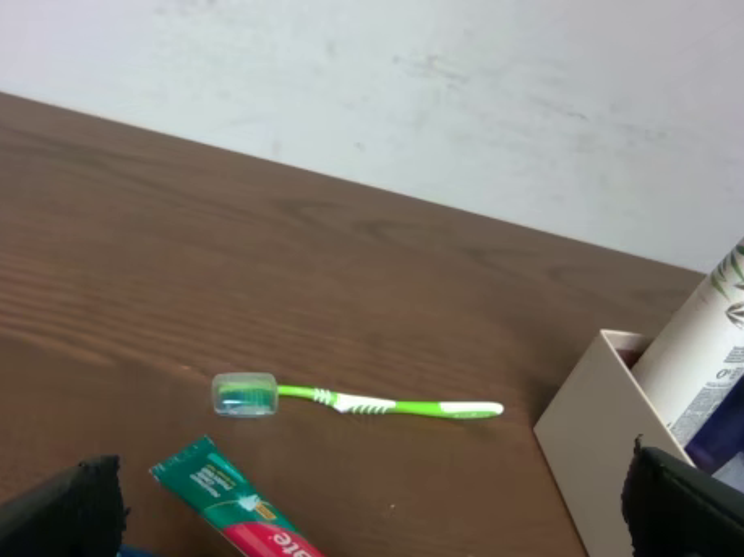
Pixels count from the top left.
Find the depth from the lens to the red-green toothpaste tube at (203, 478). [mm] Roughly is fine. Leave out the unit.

255

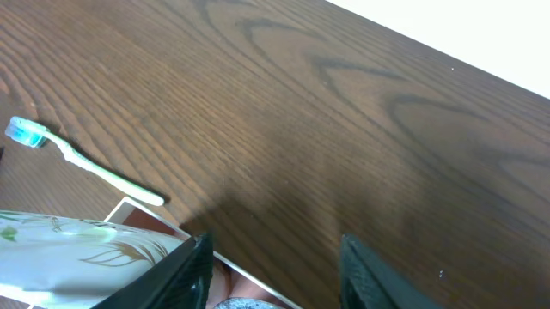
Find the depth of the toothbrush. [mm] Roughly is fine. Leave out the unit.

282

